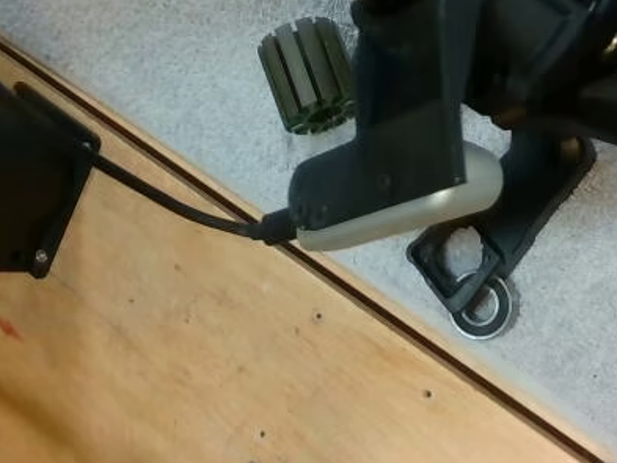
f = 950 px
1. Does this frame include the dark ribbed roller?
yes
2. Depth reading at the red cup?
not in this picture
